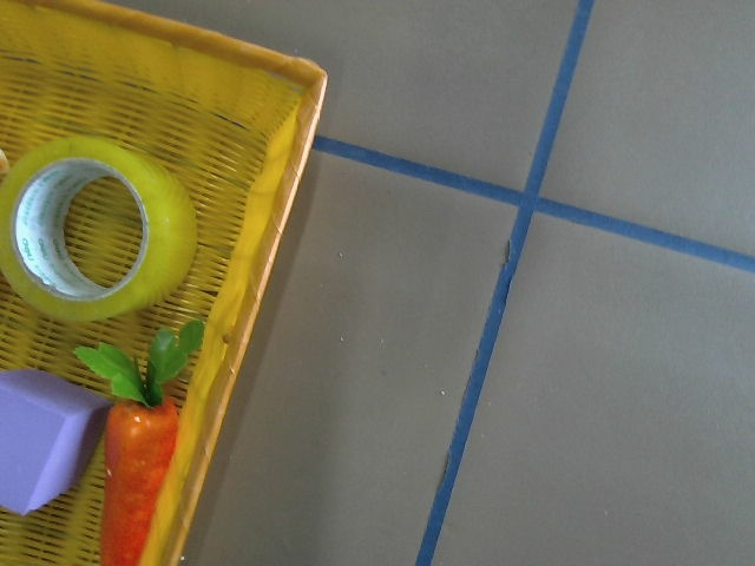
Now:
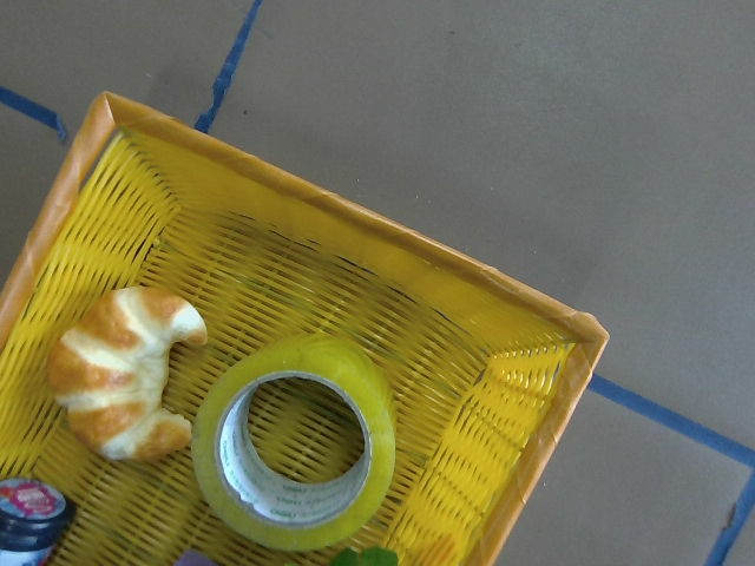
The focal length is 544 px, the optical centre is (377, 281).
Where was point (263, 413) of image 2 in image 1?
[79, 234]
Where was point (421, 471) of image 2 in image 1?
[229, 261]
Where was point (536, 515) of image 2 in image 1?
[339, 283]
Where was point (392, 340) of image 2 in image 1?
[182, 148]
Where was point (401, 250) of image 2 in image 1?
[145, 41]
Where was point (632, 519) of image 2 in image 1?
[423, 271]
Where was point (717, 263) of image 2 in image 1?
[454, 32]
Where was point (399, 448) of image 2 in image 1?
[205, 244]
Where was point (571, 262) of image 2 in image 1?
[328, 54]
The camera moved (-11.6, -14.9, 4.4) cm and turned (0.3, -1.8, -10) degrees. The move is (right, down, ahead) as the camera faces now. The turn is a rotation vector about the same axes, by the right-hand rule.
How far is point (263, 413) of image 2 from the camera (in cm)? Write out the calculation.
In image 1: (79, 234)
Lens distortion: small
Without the rotation = (79, 234) rotated by (-0.3, 1.8, 10) degrees = (113, 189)
Disparity in y = 189 - 413 = -224 px
Pixels from centre = 189 - 281 = -92 px
Depth = (focal length * move down - pixels from centre * move ahead) / disparity = (544 * (-14.9) - (-92) * 4.4) / (-224) = (-8105.6 - (-404.8)) / (-224) = -7700.8 / (-224) = 34.4 cm
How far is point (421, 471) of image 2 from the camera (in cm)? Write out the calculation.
In image 1: (229, 261)
Lens distortion: small
Without the rotation = (229, 261) rotated by (-0.3, 1.8, 10) degrees = (253, 240)
Disparity in y = 240 - 471 = -231 px
Pixels from centre = 240 - 281 = -41 px
Depth = (focal length * move down - pixels from centre * move ahead) / disparity = (544 * (-14.9) - (-41) * 4.4) / (-231) = (-8105.6 - (-180.4)) / (-231) = -7925.2 / (-231) = 34.3 cm
